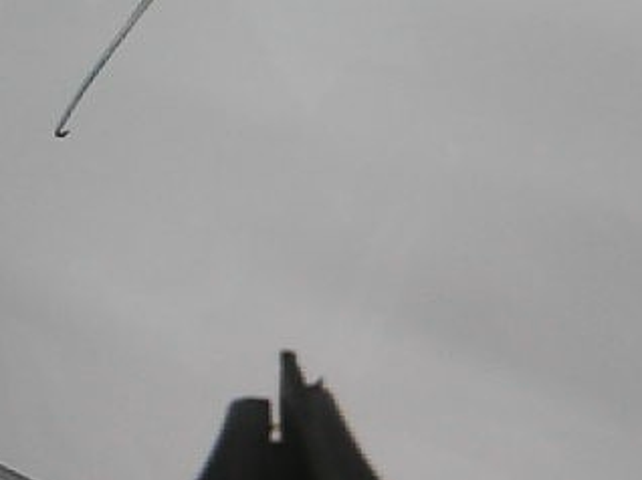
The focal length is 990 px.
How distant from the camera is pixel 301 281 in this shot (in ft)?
1.265

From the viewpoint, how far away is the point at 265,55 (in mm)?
374

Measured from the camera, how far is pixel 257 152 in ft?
1.256

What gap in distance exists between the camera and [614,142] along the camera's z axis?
0.329 m

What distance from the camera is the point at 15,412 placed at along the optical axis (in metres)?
0.463

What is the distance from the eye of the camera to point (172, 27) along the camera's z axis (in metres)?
0.390

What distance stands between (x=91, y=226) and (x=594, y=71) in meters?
0.217

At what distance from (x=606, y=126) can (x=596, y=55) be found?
0.076 feet

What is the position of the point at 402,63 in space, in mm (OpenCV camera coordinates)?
(29, -63, 353)

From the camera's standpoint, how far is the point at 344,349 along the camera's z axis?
1.257ft

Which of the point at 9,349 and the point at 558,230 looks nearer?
the point at 558,230

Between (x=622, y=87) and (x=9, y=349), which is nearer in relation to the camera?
(x=622, y=87)

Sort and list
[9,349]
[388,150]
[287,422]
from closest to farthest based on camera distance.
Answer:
[287,422], [388,150], [9,349]

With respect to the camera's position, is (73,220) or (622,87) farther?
(73,220)

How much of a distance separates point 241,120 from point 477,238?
102mm

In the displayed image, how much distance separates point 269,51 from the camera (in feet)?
1.225

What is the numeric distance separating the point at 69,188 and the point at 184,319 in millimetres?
78

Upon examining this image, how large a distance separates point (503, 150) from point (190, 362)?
0.523 ft

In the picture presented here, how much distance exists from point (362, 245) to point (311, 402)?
0.856 ft

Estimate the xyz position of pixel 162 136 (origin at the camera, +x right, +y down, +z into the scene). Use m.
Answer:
(-0.065, -0.042, 0.401)

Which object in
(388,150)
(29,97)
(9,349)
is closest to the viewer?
(388,150)

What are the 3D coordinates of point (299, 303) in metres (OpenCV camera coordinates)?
(-0.008, 0.025, 0.388)

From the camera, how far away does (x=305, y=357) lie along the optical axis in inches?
15.36
